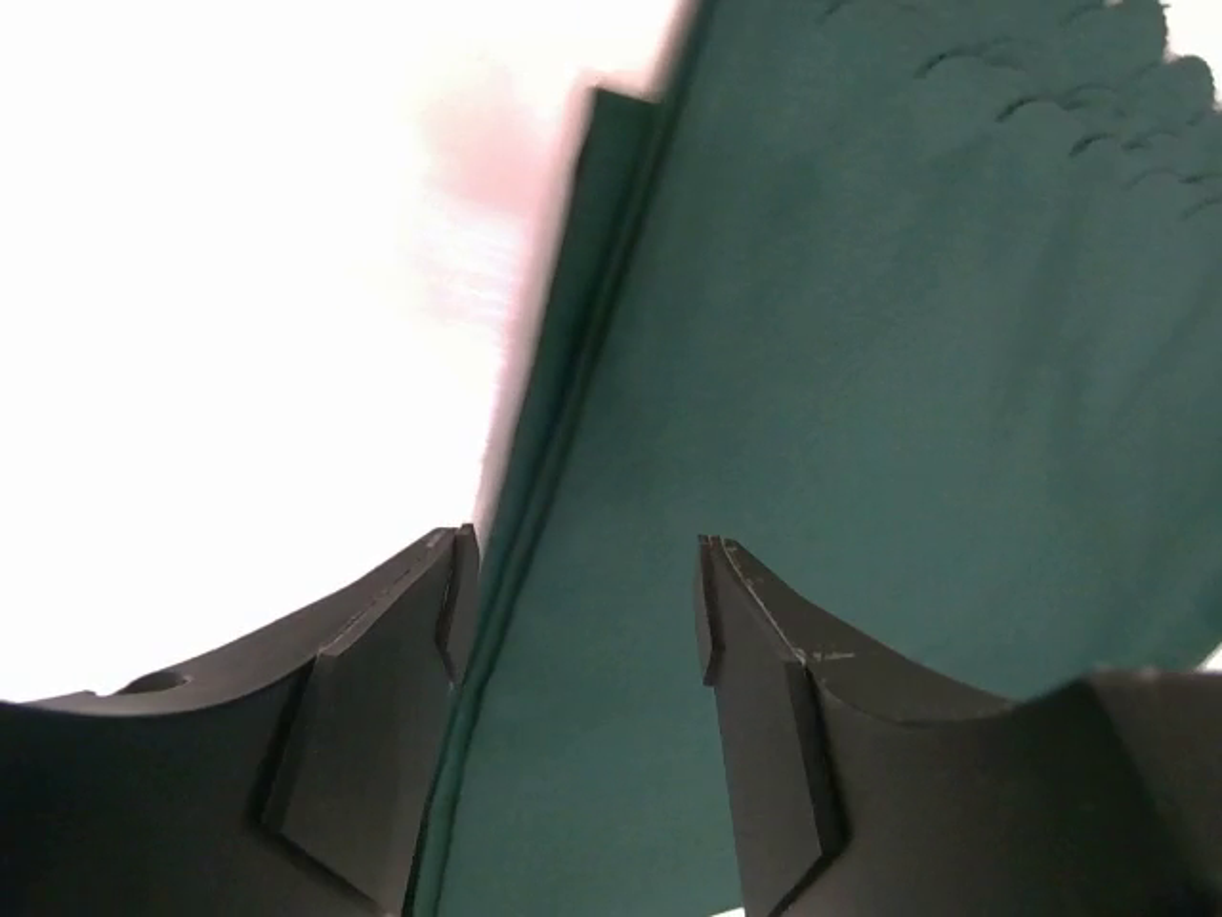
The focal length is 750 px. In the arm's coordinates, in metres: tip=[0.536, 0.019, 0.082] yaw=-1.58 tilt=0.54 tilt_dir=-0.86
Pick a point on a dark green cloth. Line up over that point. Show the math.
Dark green cloth: pixel (917, 383)
Where the gripper would land: (510, 443)
Error right in the picture ≈ 0.127 m
Error up in the picture ≈ -0.004 m
Picture right, in the arm's axes = (cos(yaw), sin(yaw)) = (cos(-1.58), sin(-1.58)) = (-0.009, -1.000)
Picture up, in the arm's axes = (-sin(yaw), cos(yaw)) = (1.000, -0.009)
Move = error right × picture right + error up × picture up = 0.127 × (-0.009, -1.000) + (-0.004) × (1.000, -0.009) = (-0.005, -0.127) m
Goal = tip + move = (0.536, 0.019) + (-0.005, -0.127) = (0.531, -0.108) m
Length of the move = √((-0.005)² + (-0.127)²) = 0.127 m
Lined up already (within 0.02 m)? 0.127 ≥ 0.02, so no
